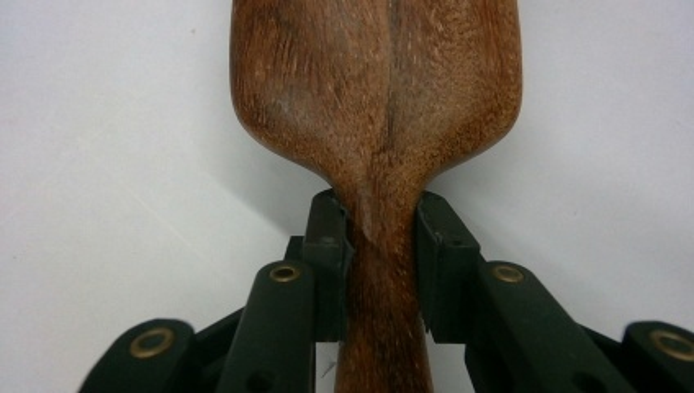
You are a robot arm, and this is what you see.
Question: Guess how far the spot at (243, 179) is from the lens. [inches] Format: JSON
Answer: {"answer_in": 4.9}

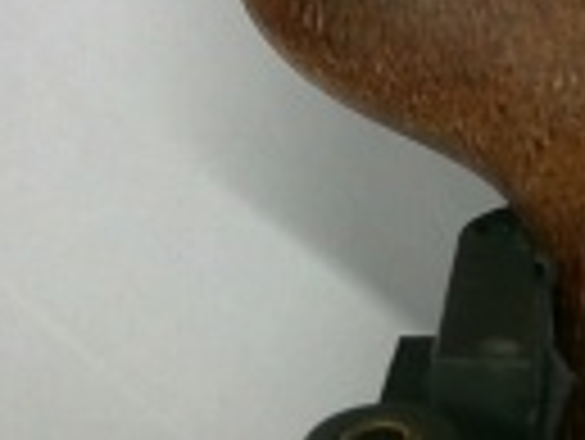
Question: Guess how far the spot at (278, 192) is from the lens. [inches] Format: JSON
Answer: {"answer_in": 4.9}

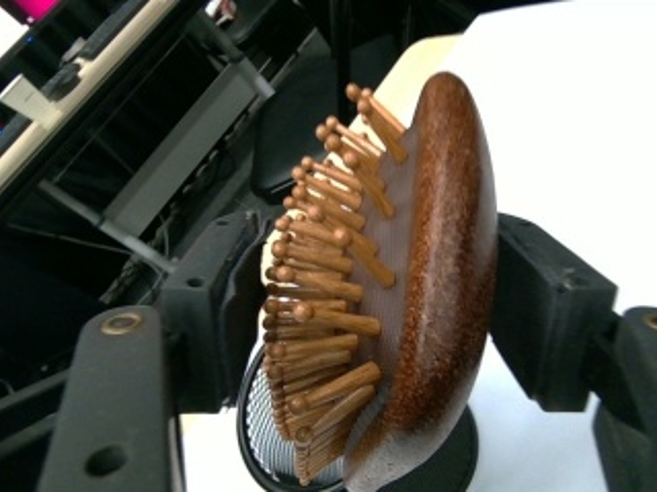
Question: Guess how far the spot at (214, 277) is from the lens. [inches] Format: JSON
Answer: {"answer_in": 3.2}

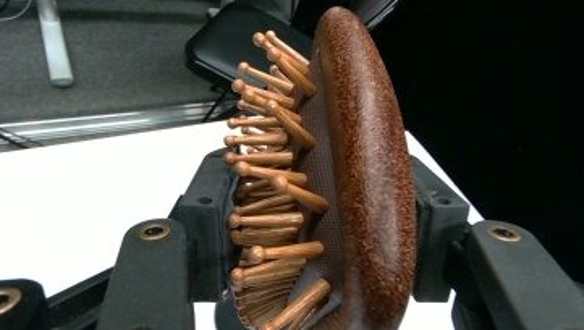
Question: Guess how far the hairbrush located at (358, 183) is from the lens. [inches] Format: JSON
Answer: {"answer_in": 2.7}

